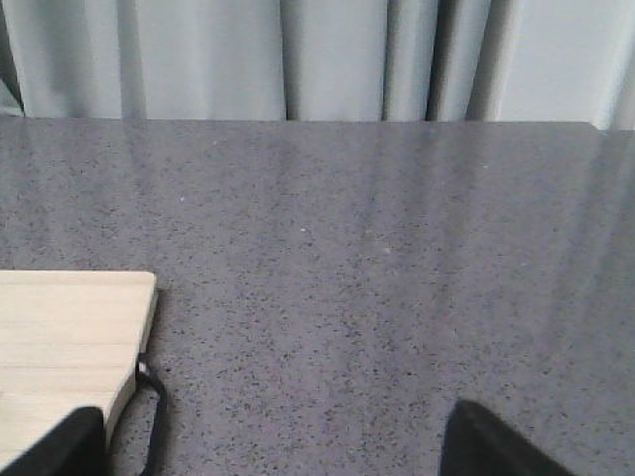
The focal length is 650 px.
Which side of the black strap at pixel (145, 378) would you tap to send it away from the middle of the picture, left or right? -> Right.
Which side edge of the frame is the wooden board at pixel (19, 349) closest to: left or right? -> Left.
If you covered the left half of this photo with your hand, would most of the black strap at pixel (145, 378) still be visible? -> No.
